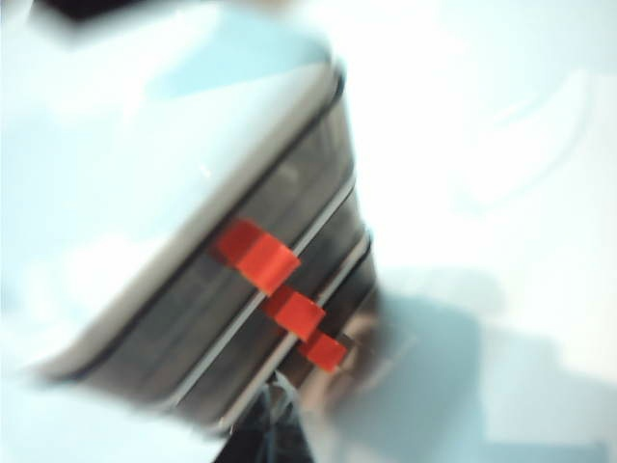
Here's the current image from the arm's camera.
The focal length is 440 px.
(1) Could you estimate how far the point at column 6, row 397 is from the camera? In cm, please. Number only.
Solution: 28.2
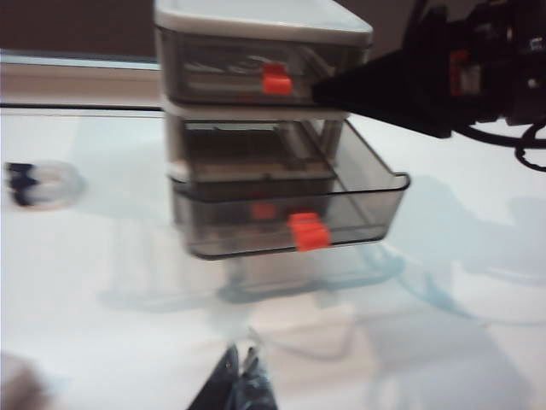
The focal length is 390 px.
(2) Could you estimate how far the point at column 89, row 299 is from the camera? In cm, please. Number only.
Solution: 25.1
